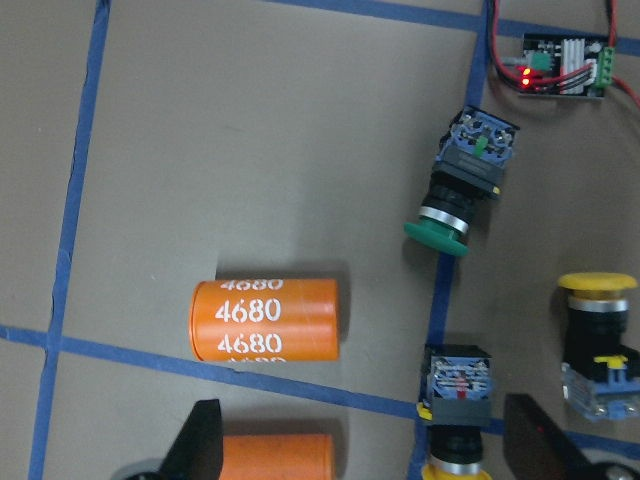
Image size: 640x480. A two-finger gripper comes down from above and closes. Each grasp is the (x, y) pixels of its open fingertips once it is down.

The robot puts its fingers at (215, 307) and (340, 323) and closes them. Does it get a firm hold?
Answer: No

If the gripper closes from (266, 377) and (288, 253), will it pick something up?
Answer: Yes

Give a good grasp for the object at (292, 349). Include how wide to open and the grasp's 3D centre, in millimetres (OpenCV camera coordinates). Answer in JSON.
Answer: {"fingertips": [[270, 260], [271, 371]], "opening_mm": 67, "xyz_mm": [-31, 44, 279]}

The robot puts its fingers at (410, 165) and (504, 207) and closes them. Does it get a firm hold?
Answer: Yes

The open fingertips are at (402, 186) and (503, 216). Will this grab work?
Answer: Yes

